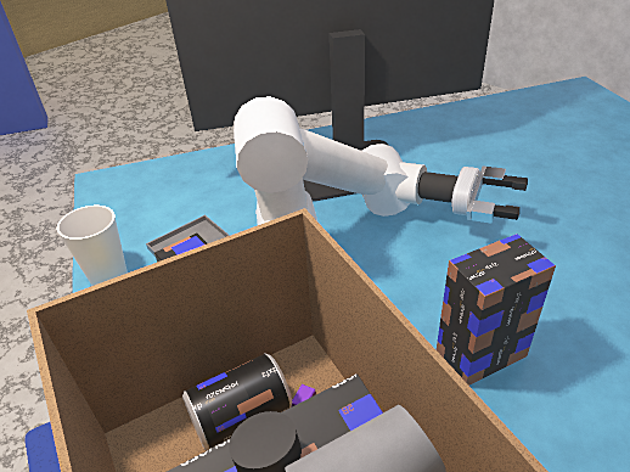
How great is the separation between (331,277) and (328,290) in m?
0.027

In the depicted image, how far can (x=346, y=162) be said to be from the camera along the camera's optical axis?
2.613 feet

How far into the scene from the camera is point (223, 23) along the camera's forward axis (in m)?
0.864

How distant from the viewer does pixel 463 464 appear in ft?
1.583

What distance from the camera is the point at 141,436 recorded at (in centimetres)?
66.6

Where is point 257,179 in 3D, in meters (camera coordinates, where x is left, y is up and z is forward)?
(0.071, 0.071, 0.690)

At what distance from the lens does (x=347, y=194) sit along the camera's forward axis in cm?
102.5

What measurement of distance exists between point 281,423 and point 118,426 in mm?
306

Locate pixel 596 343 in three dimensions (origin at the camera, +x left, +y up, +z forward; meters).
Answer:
(-0.392, -0.150, 0.731)

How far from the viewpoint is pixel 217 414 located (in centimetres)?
60.7

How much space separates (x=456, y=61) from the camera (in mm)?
997

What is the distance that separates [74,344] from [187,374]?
153 mm

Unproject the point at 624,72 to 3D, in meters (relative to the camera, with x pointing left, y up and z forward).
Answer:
(-1.348, 0.712, 2.290)

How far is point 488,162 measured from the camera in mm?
1094

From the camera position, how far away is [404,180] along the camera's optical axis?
89.5 centimetres
